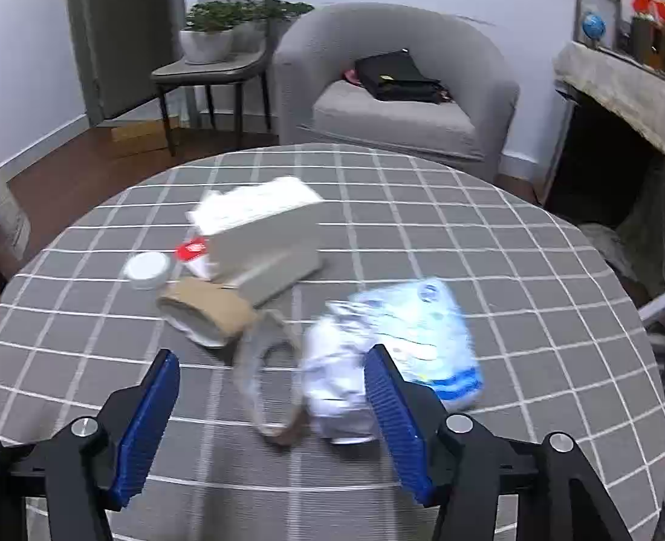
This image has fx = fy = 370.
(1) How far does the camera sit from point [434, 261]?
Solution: Close to 0.261 meters.
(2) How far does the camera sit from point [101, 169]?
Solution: Close to 1.454 meters.
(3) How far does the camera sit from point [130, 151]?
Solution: Close to 1.570 meters.
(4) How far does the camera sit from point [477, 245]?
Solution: Close to 0.279 meters.
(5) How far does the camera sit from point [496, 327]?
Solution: Close to 0.218 meters.
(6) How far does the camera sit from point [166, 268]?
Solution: Close to 0.226 meters.
